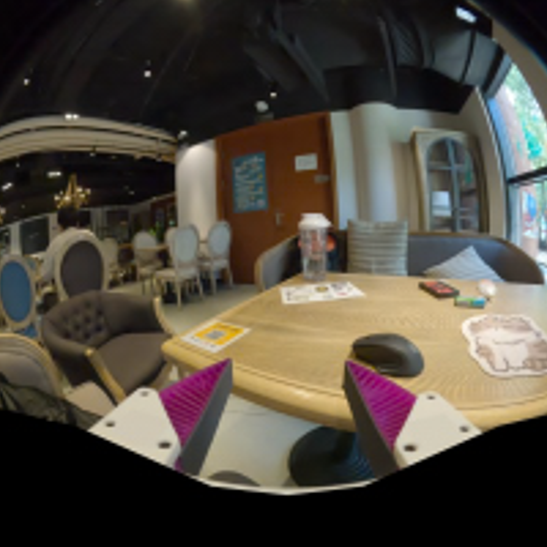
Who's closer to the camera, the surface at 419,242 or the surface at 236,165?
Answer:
the surface at 419,242
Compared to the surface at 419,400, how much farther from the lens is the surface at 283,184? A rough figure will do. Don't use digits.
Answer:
ten feet
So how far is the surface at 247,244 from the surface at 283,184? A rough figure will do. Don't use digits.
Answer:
four feet
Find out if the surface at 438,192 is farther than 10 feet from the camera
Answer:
no
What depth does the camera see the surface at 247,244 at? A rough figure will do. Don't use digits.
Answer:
twelve feet
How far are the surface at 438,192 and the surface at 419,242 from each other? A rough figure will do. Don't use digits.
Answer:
four feet
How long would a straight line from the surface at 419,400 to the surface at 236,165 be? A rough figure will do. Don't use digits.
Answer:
thirteen feet
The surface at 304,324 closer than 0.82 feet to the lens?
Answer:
no
